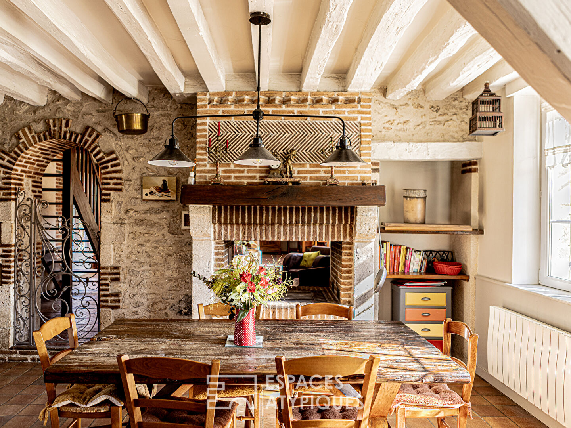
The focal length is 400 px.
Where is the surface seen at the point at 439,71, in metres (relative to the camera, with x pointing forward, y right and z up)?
(3.74, 1.43, 1.32)

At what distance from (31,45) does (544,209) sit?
4169 mm

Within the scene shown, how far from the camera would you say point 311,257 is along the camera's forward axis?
6.72 metres

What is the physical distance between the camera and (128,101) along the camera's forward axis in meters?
4.27

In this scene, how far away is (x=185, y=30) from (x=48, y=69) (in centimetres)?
169

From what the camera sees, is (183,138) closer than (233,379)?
No

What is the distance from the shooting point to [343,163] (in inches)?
109

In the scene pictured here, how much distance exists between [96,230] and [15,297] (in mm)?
1731

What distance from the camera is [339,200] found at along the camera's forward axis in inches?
143

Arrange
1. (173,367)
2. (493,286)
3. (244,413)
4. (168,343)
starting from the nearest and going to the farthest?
(173,367), (168,343), (244,413), (493,286)

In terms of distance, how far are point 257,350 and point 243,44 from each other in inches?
90.7

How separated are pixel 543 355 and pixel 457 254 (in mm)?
1651

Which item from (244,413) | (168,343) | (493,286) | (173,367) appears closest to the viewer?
(173,367)

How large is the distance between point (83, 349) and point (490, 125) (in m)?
3.39

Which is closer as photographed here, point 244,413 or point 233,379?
point 233,379

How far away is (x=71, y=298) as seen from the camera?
507cm

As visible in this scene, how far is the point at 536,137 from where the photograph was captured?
11.5ft

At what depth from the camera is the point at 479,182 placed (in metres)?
4.15

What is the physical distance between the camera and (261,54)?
3.05 m

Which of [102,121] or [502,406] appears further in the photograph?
[102,121]

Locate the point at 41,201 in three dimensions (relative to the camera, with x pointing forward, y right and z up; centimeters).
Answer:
(442, -267, 14)

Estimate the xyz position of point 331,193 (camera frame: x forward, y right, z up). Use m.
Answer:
(3.63, 0.41, 0.18)

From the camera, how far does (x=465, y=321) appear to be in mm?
4234
